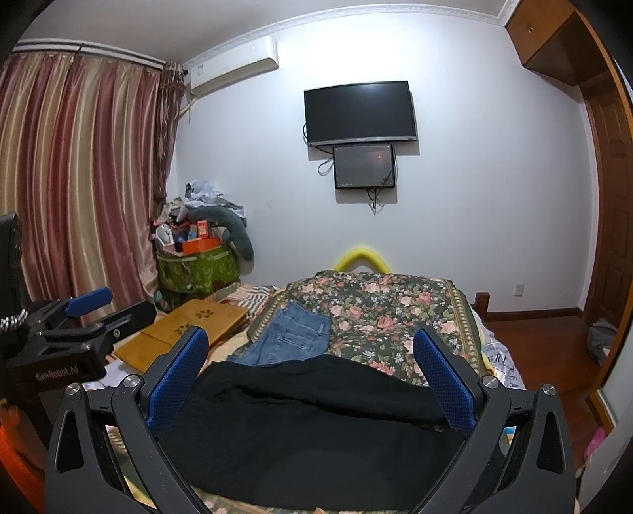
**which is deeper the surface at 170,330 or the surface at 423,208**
the surface at 423,208

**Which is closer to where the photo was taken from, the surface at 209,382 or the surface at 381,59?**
the surface at 209,382

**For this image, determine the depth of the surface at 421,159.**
about 1.36 m

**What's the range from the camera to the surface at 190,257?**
about 1.56 m

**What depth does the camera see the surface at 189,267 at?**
about 1.59 m

